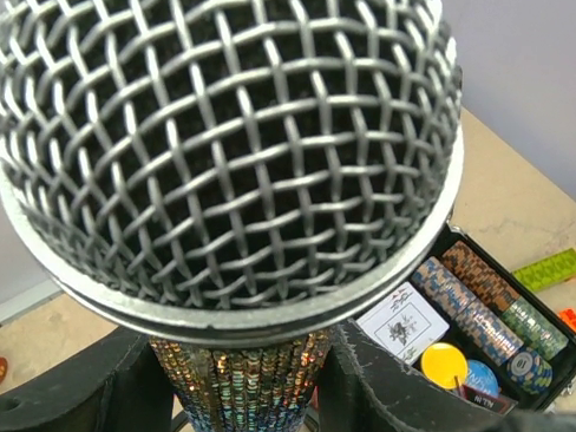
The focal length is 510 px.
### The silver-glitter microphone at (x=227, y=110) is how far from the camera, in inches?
2.0 inches.

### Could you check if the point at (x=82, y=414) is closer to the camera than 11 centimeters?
Yes.

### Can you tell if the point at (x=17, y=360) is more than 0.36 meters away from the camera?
Yes.

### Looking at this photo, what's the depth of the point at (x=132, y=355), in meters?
0.095 meters.

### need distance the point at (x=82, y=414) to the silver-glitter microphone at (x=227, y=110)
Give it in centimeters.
4.6 centimeters.

